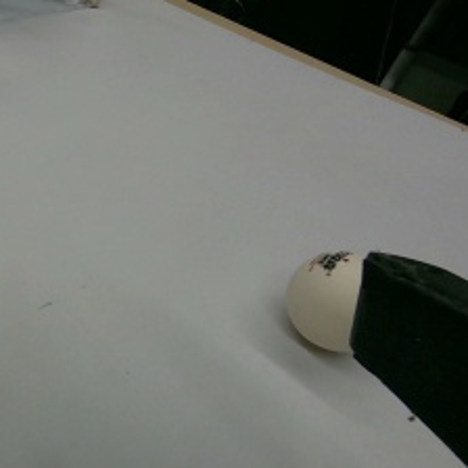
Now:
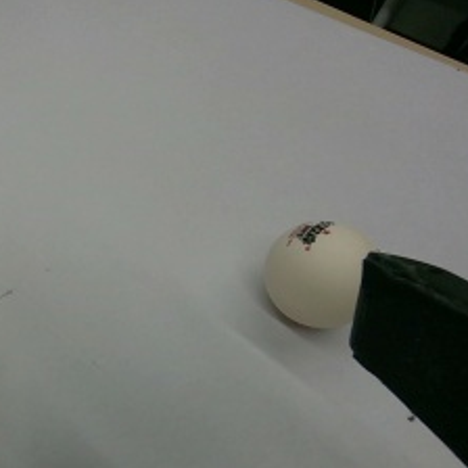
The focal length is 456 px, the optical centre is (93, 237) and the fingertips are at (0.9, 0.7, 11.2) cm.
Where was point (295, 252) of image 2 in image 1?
[316, 277]
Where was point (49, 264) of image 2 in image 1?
[84, 281]
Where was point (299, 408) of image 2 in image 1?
[320, 426]
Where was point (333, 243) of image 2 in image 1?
[351, 269]
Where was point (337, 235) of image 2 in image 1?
[356, 262]
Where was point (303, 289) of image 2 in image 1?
[324, 311]
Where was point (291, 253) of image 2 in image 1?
[312, 279]
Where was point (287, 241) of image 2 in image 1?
[308, 267]
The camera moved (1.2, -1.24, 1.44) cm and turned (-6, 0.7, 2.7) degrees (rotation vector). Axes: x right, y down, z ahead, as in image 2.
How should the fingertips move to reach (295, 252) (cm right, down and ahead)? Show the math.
Same point in image 1: (316, 277)
Lens distortion: small
Corrected for the turn = (316, 277) rotated by (6, -0.7, -2.7) degrees = (309, 219)
Parallax in y = 219 - 252 = -33 px
Pixels from centre = 219 - 237 = -18 px
Depth = (focal length · move down - pixels from centre · move ahead) / parallax = (456 · (-1.24) - (-18) · 1.44) / (-33) = (-565.44 - (-25.92)) / (-33) = -539.52 / (-33) = 16.3 cm
Right of the camera = (x - centre x) · depth / focal length = (295 - 93) · 16.3 / 456 = 7.2 cm
Down from the camera = (y - centre y) · depth / focal length = (252 - 237) · 16.3 / 456 = 0.5 cm
Offset = (right, down, depth) - fingertips = (7.2, 0.5, 16.3) - (0.9, 0.7, 11.2) = (6.3, -0.2, 5.1) cm
Between the fingers? no
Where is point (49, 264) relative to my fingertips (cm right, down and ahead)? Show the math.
Same point in image 1: (84, 281)
Lens distortion: small
Corrected for the turn = (84, 281) rotated by (6, -0.7, -2.7) degrees = (79, 234)
Parallax in x = 79 - 49 = 30 px
Pixels from centre = 79 - 93 = -14 px
Depth = (focal length · move right - pixels from centre · move ahead) / parallax = (456 · 1.2 - (-14) · 1.44) / 30 = (547.2 - (-20.16)) / 30 = 567.36 / 30 = 18.9 cm
Right of the camera = (x - centre x) · depth / focal length = (49 - 93) · 18.9 / 456 = -1.8 cm
Down from the camera = (y - centre y) · depth / focal length = (264 - 237) · 18.9 / 456 = 1.1 cm
Offset = (right, down, depth) - fingertips = (-1.8, 1.1, 18.9) - (0.9, 0.7, 11.2) = (-2.7, 0.4, 7.7) cm
Between the fingers? no
